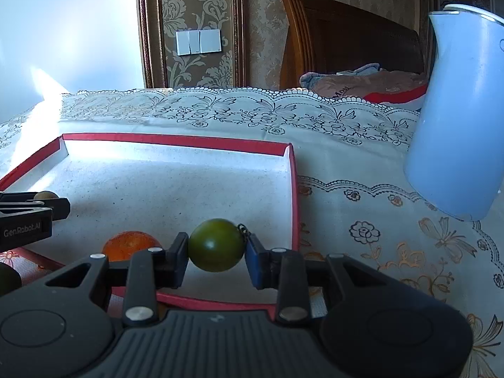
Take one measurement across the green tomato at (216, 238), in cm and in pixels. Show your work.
True span ~ 2.8 cm
Edge pixels: (216, 218), (216, 272)
Span in pixels = 272 - 218 = 54 px
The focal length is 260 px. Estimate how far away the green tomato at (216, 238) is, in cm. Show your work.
Depth = focal length * true span / span in pixels = 260 * 2.8 / 54 = 13.5 cm
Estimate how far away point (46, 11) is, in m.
0.61
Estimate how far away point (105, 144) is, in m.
0.32
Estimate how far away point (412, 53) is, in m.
1.55
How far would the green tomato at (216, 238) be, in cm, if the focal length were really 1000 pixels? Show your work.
Depth = focal length * true span / span in pixels = 1000 * 2.8 / 54 = 51.9 cm
